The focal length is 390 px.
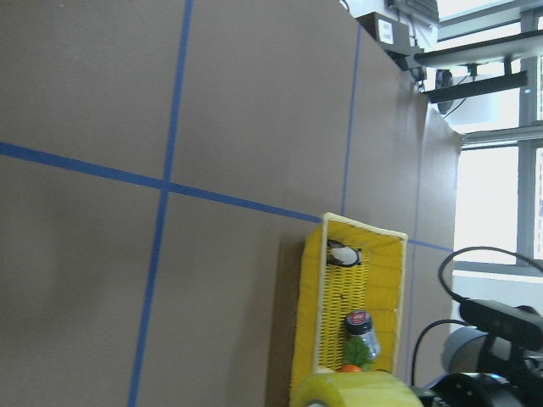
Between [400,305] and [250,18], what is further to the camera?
[400,305]

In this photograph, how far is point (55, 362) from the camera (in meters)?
0.334

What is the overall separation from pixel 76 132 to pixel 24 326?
0.167 m

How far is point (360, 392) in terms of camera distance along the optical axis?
0.223 metres

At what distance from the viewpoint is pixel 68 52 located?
0.342 m

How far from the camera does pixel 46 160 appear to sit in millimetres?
328

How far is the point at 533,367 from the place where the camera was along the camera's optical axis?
0.325 meters

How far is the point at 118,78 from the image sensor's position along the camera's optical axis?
0.379 metres

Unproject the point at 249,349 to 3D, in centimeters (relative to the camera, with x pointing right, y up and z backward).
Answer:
(-2.9, -19.4, -52.6)

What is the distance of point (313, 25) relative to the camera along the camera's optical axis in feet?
2.127

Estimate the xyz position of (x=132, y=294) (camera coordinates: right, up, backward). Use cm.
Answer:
(-13.8, -8.9, -39.1)

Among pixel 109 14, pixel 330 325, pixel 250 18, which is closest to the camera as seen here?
pixel 109 14

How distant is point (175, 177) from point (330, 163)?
1.105 ft

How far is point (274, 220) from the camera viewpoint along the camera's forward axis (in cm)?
56.9

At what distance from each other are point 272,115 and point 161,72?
0.190 m

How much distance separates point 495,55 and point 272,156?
70.4 cm

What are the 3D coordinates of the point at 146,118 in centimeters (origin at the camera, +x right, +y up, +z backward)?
(-12.8, 8.9, -40.3)

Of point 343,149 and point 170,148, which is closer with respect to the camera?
point 170,148

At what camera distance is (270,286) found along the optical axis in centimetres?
56.0

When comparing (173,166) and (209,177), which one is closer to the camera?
(173,166)

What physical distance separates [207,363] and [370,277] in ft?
1.357

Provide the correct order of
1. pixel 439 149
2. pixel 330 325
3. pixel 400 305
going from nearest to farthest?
pixel 330 325
pixel 400 305
pixel 439 149

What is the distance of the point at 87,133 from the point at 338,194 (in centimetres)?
46.4
